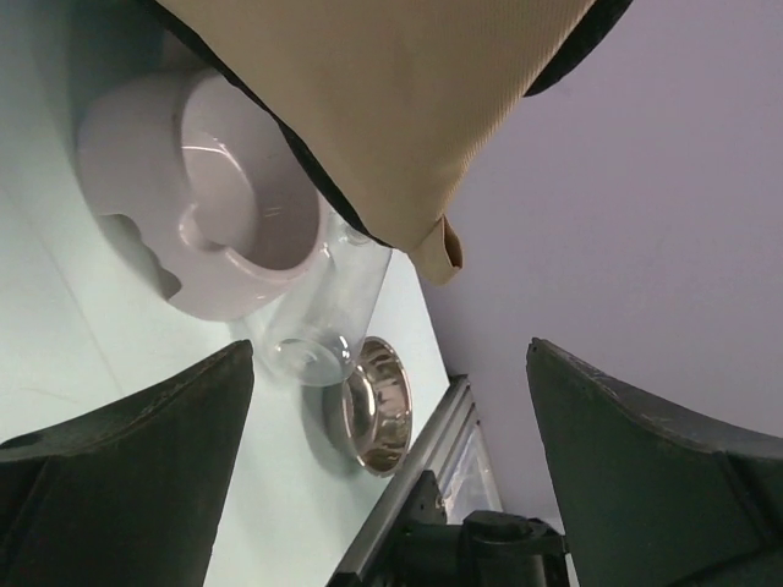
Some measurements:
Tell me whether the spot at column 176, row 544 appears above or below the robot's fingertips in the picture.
Below
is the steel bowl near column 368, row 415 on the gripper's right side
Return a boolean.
False
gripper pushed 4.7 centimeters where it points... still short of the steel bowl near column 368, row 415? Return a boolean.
True
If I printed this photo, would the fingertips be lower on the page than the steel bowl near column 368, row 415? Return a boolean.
False
